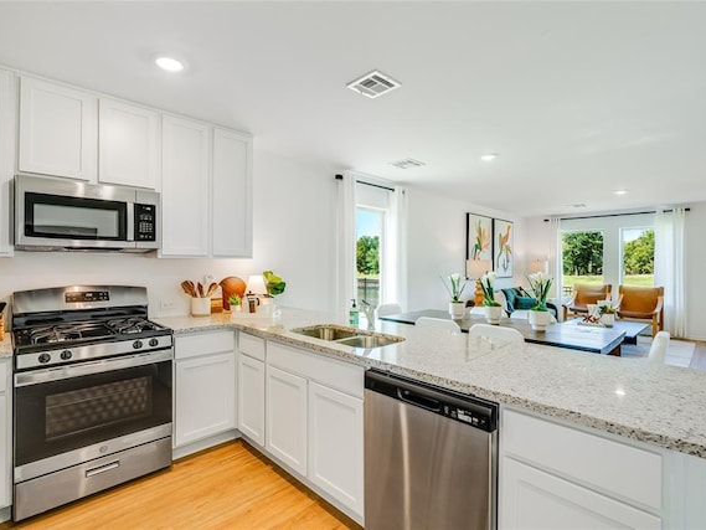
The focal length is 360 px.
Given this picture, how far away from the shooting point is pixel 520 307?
21.5 feet

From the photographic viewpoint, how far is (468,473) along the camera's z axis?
1.32 m

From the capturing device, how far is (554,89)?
7.38 ft

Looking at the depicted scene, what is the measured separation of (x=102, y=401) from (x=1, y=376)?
47 centimetres

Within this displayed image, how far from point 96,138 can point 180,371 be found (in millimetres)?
1595

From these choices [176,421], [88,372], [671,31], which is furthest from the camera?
[176,421]

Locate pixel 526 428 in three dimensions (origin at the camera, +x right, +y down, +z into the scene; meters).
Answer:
(0.57, 0.54, 1.20)

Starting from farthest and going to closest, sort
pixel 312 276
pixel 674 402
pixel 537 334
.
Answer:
pixel 312 276 → pixel 537 334 → pixel 674 402

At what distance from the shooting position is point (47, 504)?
1.90 metres

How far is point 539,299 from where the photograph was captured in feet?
11.0

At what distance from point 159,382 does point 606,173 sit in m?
4.97

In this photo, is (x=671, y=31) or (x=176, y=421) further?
(x=176, y=421)

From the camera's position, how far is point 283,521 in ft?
6.20

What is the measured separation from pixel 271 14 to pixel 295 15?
0.36 feet

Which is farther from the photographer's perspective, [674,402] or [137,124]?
[137,124]

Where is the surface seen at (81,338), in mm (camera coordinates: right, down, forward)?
(-1525, 411, 2029)

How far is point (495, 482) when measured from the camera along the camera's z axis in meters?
1.27

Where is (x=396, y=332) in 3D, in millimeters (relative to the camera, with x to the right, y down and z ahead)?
(270, 417, 2250)

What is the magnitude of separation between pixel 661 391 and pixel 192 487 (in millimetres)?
2403

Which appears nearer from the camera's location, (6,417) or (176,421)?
(6,417)

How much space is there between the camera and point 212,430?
2541mm

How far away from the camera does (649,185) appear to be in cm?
489

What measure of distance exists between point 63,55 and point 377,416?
2443 millimetres
